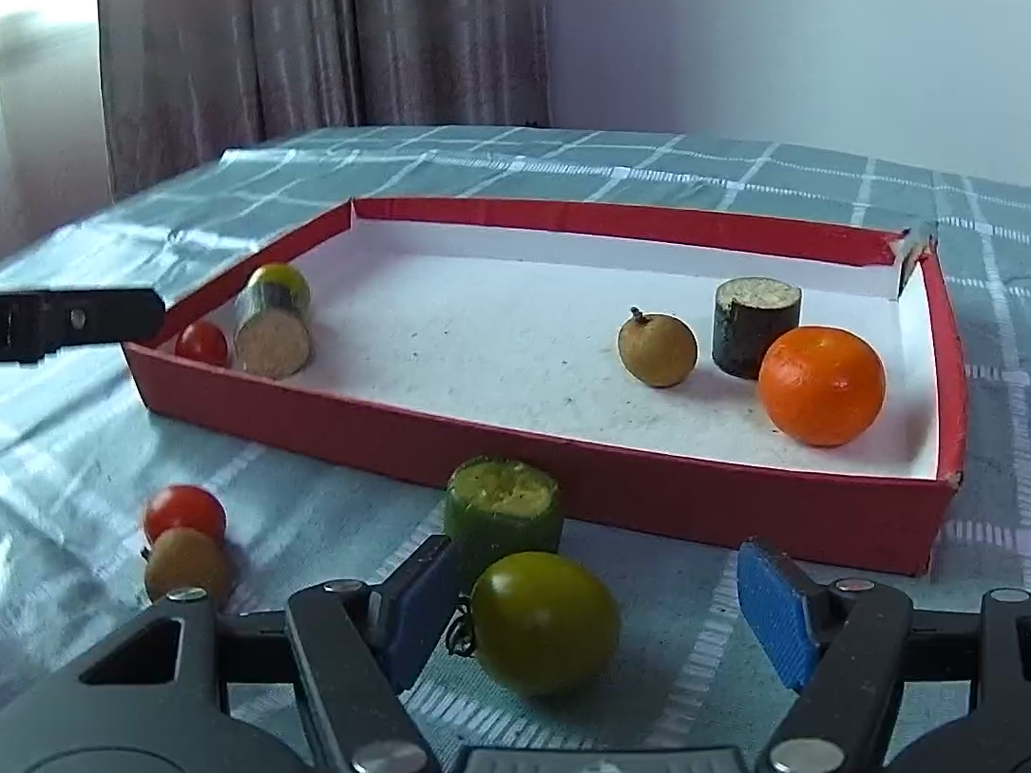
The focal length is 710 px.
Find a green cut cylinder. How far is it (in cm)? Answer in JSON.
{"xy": [504, 518], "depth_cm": 17.6}
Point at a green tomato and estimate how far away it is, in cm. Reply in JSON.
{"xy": [546, 622], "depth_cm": 13.0}
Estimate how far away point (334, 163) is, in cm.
61.2
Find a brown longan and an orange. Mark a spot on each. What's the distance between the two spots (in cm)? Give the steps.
Brown longan: at (658, 347), depth ~ 26.0 cm
Orange: at (822, 385), depth ~ 22.2 cm
Gap across the image ~ 5.2 cm
Depth gap = 26.0 - 22.2 = 3.8 cm
Straight-line distance = sqrt(gap across the image**2 + depth gap**2) = sqrt(5.2**2 + 3.8**2) = 6.4 cm
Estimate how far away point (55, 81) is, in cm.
74.0
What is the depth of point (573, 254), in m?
0.37
